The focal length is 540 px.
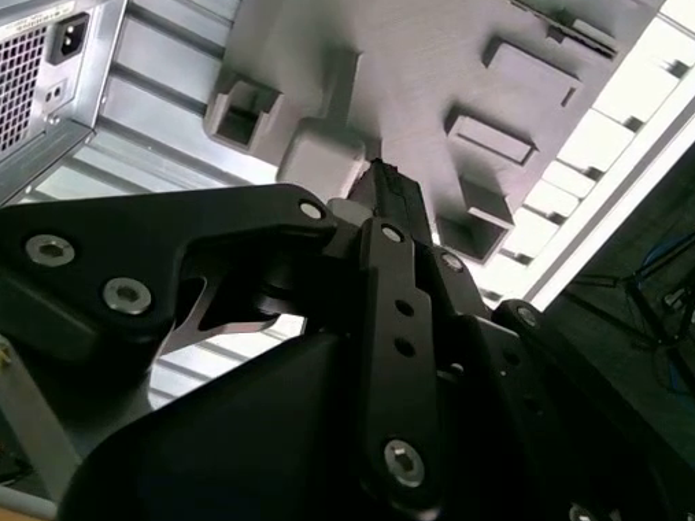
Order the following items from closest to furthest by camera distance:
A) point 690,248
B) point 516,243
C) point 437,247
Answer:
1. point 437,247
2. point 516,243
3. point 690,248

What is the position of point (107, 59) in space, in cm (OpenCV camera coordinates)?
(-14.8, -12.4, 32.5)

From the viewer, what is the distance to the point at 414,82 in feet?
1.070

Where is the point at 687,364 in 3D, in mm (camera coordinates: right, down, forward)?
(653, 198, 1045)

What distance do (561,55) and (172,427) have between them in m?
0.319

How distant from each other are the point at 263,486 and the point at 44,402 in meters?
0.031

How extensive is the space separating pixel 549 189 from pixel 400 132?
0.371ft

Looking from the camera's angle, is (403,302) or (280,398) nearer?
(280,398)

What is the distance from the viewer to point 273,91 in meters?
0.331

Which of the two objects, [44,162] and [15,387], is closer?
[15,387]

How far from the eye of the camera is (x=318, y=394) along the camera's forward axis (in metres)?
0.078

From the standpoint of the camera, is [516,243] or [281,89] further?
[516,243]

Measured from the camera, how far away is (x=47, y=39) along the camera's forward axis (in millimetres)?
266

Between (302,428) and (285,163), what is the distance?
154 mm

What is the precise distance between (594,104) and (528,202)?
0.252 ft

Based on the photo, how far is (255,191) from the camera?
11.4cm

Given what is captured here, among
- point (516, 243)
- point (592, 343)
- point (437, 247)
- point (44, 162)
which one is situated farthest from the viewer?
point (592, 343)

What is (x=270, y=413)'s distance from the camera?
72mm

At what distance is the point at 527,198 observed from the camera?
0.376 m

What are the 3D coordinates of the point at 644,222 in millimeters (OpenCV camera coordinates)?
(713, -90, 1288)

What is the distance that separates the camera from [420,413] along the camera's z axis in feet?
0.247

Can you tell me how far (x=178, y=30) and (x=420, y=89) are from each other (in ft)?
0.498

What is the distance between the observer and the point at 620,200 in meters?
0.373
